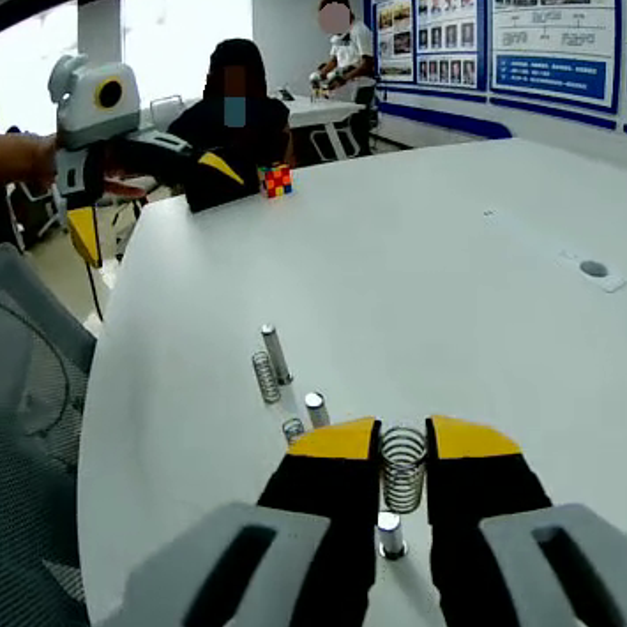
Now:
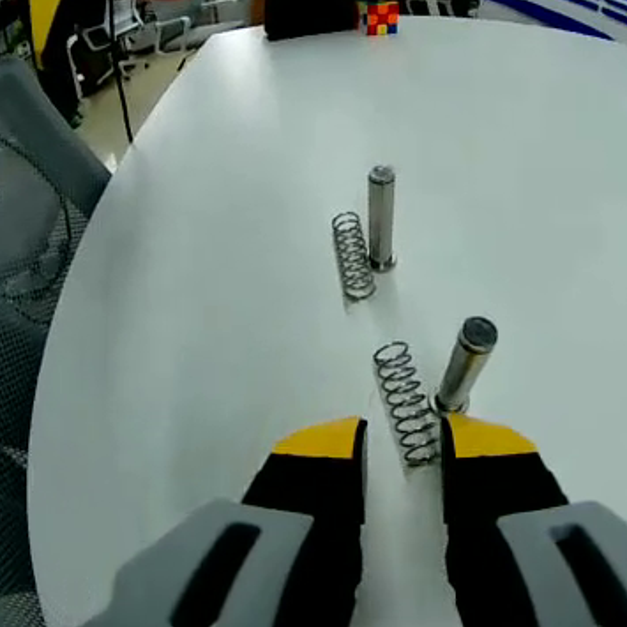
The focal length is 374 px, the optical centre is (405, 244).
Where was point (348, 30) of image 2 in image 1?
[253, 195]
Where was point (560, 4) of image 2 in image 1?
[452, 104]
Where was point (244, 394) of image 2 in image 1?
[215, 462]
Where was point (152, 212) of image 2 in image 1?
[135, 365]
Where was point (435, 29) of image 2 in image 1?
[325, 177]
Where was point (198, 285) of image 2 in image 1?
[178, 407]
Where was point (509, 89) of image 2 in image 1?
[378, 228]
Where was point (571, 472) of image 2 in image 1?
hidden
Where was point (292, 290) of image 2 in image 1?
[234, 403]
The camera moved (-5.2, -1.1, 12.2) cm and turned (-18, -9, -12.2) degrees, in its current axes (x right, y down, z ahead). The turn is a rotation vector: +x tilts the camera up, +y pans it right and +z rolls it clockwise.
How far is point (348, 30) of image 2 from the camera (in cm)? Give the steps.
Match in image 1: (253, 195)
Lens distortion: too large to triangulate
Depth by eye ≈ 56.1 cm
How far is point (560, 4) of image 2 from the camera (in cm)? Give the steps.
Match in image 1: (452, 104)
Lens distortion: too large to triangulate
Depth by eye ≈ 249.3 cm
